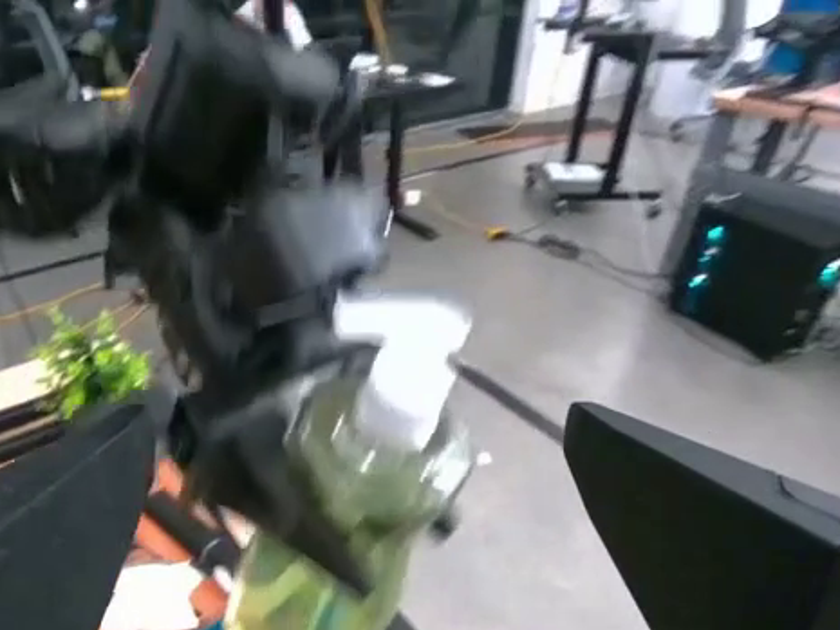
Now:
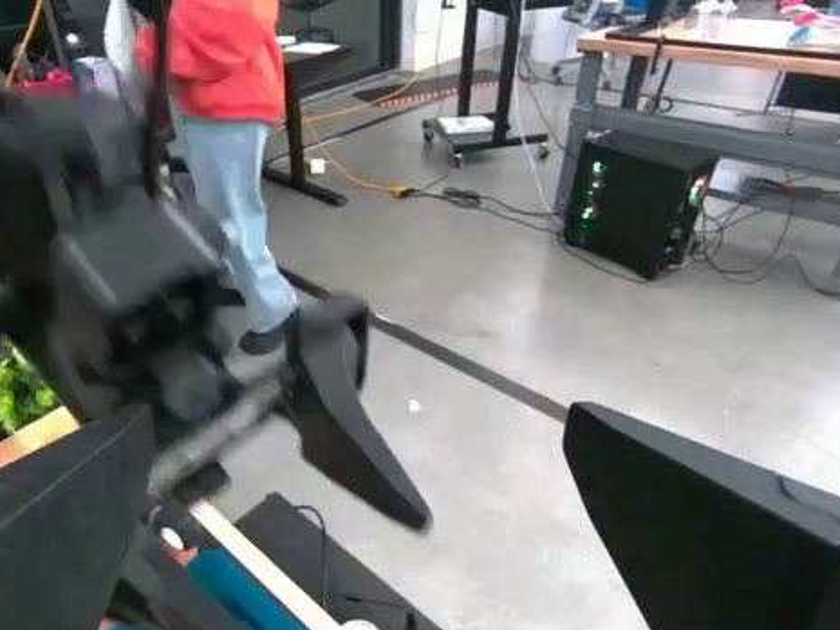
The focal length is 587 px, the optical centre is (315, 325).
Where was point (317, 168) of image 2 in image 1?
[411, 200]
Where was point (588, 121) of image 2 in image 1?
[711, 183]
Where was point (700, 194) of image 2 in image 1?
[835, 275]
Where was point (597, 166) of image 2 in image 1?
[715, 232]
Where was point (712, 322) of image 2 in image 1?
[835, 419]
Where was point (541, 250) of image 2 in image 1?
[639, 313]
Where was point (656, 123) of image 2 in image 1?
[791, 193]
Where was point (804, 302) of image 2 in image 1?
out of view
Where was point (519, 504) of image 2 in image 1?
[587, 586]
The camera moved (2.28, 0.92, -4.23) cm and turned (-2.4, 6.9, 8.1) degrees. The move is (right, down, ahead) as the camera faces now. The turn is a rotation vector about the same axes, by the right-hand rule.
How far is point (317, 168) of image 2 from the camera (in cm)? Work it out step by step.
Same point in image 1: (411, 200)
Lens distortion: small
With the camera's turn undone = (411, 200) rotated by (2.4, -6.9, -8.1) degrees = (320, 168)
Shift in x = 320 - 317 = 3 px, too small to triangulate
Depth ≈ 359.1 cm
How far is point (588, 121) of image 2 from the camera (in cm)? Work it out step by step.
Same point in image 1: (711, 183)
Lens distortion: small
With the camera's turn undone = (711, 183) rotated by (2.4, -6.9, -8.1) degrees = (596, 120)
Shift in x = 596 - 588 = 8 px, too small to triangulate
Depth ≈ 262.3 cm
